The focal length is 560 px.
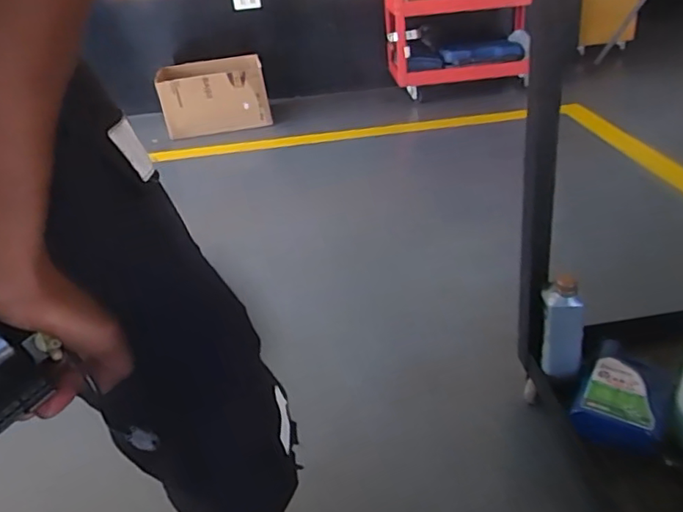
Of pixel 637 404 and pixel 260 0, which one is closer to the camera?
pixel 637 404

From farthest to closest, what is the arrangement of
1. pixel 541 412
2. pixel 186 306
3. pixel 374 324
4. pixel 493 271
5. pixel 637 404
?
1. pixel 374 324
2. pixel 493 271
3. pixel 541 412
4. pixel 637 404
5. pixel 186 306

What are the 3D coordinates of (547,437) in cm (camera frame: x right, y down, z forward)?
(36.4, 32.1, 95.7)

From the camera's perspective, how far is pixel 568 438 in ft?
2.939

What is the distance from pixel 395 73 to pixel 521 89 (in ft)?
1.858

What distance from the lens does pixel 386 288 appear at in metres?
2.351

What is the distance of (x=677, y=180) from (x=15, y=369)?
6.914 ft

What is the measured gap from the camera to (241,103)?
7.703ft

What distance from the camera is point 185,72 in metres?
2.365

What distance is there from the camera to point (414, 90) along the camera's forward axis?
8.204 ft

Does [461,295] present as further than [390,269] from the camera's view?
No

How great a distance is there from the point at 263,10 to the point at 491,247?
59.03 inches

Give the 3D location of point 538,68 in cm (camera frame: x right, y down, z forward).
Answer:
(26.8, -25.5, 74.1)

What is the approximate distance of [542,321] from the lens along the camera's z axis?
3.013 feet

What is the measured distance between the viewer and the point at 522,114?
1.378 meters

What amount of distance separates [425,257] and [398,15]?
1018 mm

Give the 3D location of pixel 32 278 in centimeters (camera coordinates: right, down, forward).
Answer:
(-19.2, 1.4, 36.6)

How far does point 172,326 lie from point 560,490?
73.6 cm

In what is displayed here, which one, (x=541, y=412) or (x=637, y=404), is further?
(x=541, y=412)

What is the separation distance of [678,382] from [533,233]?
34.8cm

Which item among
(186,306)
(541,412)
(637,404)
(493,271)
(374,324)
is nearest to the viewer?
(186,306)

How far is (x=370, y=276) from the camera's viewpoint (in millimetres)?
2427

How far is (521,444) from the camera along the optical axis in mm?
1027
